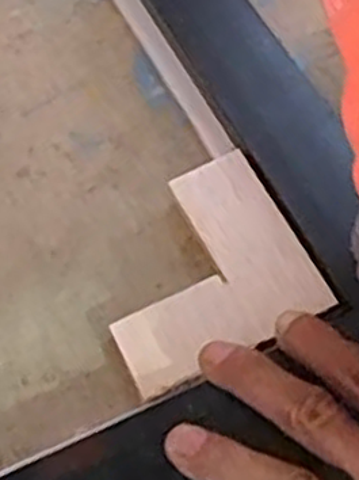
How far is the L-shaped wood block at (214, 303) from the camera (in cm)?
38.0
